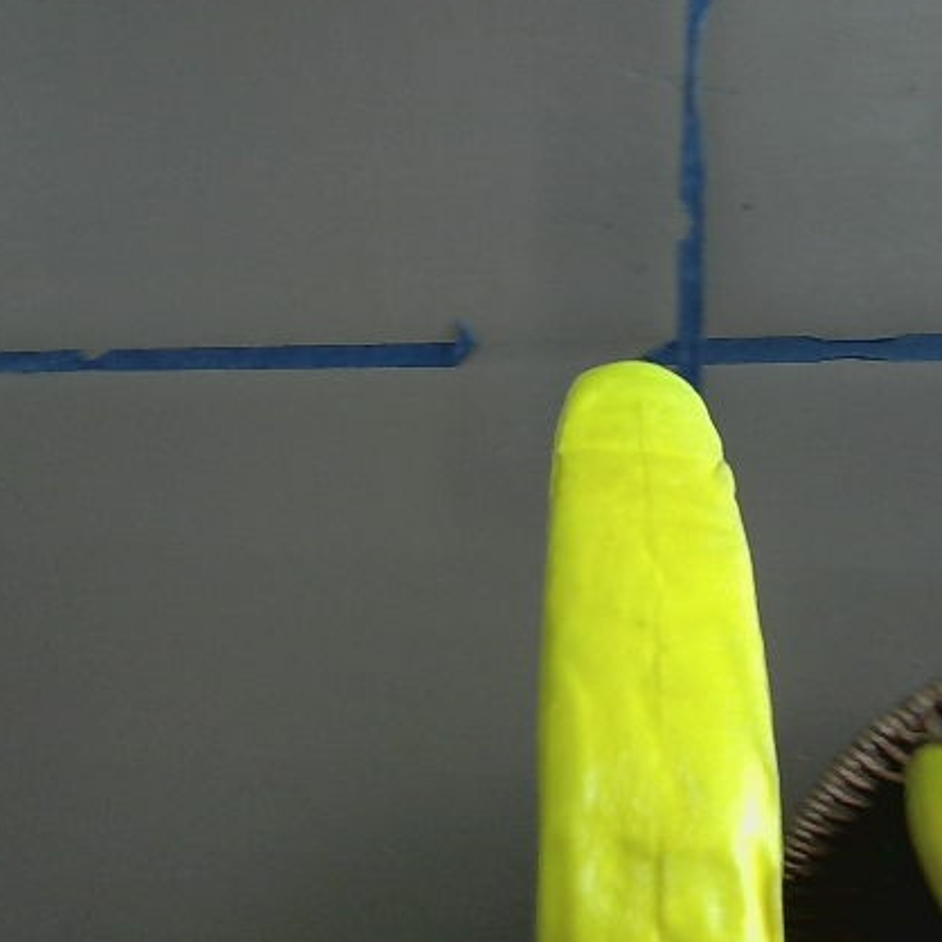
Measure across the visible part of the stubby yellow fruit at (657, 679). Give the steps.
Physical size ≈ 2.7 cm
Edge pixels: (541, 679), (765, 679)
Apparent size = 765 - 541 = 224 px
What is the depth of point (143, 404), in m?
0.45
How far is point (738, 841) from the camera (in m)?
0.11
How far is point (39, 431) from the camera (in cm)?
46.4
